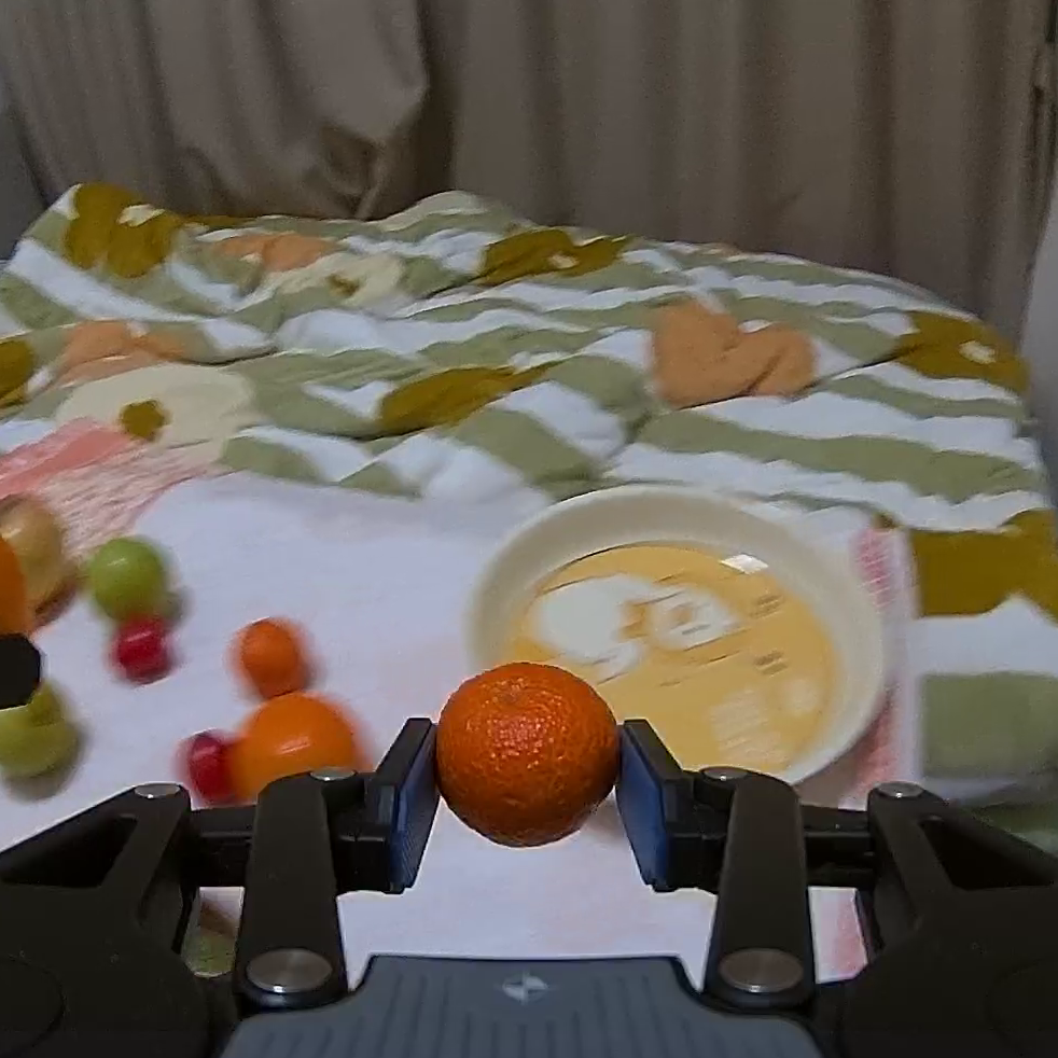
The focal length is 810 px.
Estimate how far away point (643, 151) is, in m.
1.34
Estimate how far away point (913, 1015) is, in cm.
4.8
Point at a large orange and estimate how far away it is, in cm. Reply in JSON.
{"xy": [525, 757], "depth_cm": 12.7}
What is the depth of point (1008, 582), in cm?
52.1
